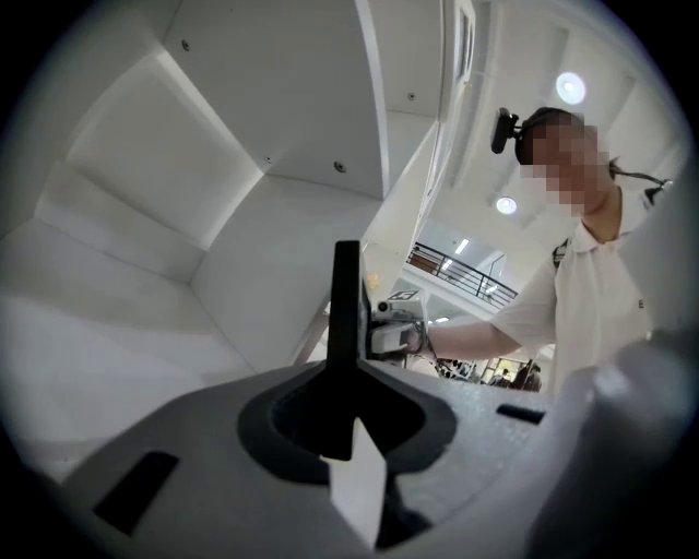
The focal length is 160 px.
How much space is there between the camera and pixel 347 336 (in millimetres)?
100

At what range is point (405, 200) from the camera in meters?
0.485

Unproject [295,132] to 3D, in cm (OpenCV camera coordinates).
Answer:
(-5.5, -15.1, 13.4)

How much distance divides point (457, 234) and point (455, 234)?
0.053 m

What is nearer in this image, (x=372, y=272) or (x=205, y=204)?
(x=205, y=204)

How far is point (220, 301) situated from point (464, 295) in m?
5.204

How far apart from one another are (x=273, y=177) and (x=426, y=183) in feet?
1.236

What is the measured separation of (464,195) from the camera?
14.190 ft

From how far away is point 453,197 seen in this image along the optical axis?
454.7 centimetres

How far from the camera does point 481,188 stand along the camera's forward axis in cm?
385.4

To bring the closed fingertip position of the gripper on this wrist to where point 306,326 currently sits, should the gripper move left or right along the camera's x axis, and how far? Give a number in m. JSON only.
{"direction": "left", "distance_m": 0.048}

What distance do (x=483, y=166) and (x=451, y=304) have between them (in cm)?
410.3

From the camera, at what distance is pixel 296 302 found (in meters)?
0.163

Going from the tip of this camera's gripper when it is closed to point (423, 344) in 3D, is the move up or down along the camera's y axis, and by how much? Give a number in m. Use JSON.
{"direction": "down", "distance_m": 0.065}

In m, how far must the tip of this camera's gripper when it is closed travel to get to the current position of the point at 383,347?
0.077

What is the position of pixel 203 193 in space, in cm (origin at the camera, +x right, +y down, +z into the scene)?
(-21.9, -12.8, 18.6)

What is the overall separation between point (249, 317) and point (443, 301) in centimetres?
506.6

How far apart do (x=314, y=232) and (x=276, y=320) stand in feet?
0.348

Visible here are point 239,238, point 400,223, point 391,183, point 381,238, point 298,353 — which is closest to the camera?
point 298,353

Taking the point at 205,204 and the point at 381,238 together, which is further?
the point at 381,238

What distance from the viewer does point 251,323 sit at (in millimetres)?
166

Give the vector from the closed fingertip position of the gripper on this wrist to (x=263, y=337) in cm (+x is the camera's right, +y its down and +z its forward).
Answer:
(-9.8, 1.0, 4.8)

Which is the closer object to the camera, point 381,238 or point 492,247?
point 381,238

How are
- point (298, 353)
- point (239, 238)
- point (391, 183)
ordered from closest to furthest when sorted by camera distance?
point (298, 353)
point (391, 183)
point (239, 238)

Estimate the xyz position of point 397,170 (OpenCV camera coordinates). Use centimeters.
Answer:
(6.2, -13.7, 18.5)

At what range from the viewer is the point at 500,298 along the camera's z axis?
151.60 inches

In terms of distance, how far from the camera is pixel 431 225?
17.733ft
